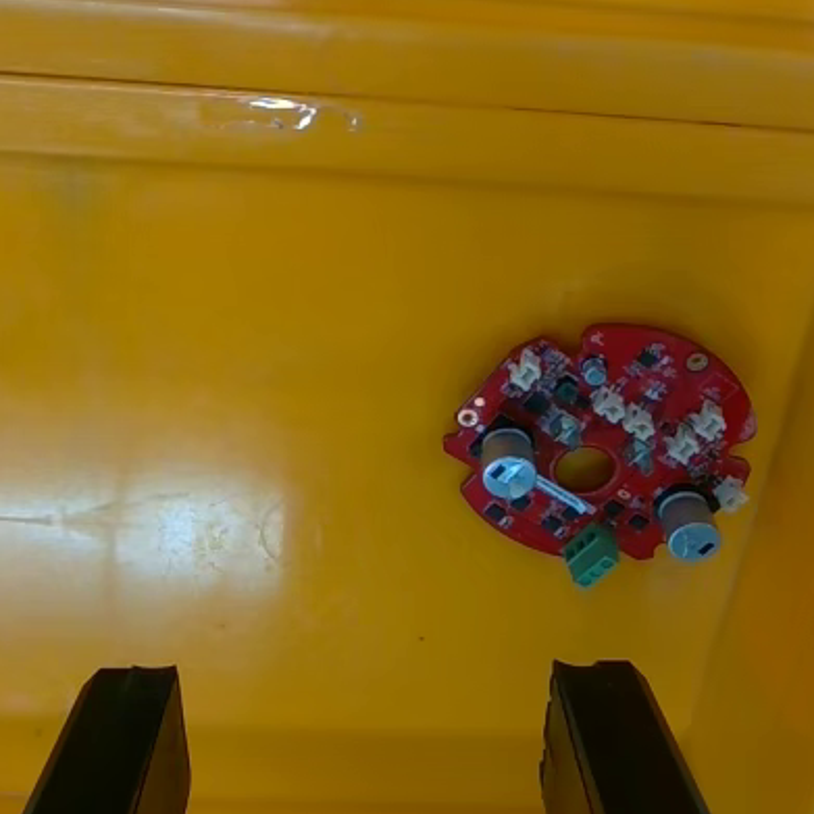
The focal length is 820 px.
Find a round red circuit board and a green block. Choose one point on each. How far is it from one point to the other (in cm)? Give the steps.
Round red circuit board: pixel (656, 411), depth ≈ 24.4 cm
Green block: pixel (594, 554), depth ≈ 26.1 cm
Offset in the image plane ≈ 5.0 cm
Depth offset = 26.1 − 24.4 = 1.7 cm
Distance = √(offset in the image plane² + depth offset²) = √(5.0² + 1.7²) = 5.3 cm
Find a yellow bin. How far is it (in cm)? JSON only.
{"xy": [223, 100], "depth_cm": 15.7}
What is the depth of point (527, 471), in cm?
23.9
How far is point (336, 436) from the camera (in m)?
0.26
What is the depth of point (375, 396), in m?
0.25
